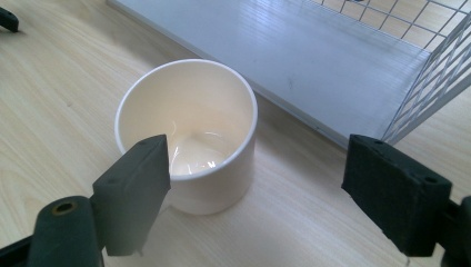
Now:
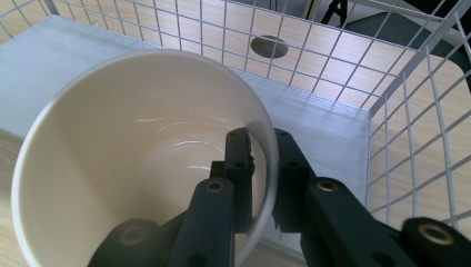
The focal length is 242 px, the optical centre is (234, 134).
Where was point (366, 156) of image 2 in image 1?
[411, 84]
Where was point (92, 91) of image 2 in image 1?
out of view
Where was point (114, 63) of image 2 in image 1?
out of view
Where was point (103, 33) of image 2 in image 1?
out of view
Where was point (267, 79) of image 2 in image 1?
[340, 13]
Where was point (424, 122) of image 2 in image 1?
out of view
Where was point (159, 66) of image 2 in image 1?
out of view
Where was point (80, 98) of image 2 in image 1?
out of view
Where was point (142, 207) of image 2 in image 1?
hidden
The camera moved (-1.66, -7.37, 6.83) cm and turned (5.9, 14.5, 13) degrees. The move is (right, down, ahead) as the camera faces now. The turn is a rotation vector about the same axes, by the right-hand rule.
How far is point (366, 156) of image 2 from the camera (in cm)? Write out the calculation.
Match in image 1: (411, 84)
Lens distortion: small
Without the rotation = (411, 84) rotated by (-5.9, -14.5, -13) degrees = (318, 88)
Parallax in y = 88 − 156 = -68 px
Pixels from centre = 88 − 134 = -46 px
Depth = (focal length × move down − pixels from centre × move ahead) ÷ parallax = (242 × (-7.37) − (-46) × 6.83) ÷ (-68) = (-1783.54 − (-314.18)) ÷ (-68) = -1469.36 ÷ (-68) = 21.6 cm
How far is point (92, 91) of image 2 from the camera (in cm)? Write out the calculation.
Match in image 1: out of view, so can't triangulate
Depth by eye ≈ 12.4 cm
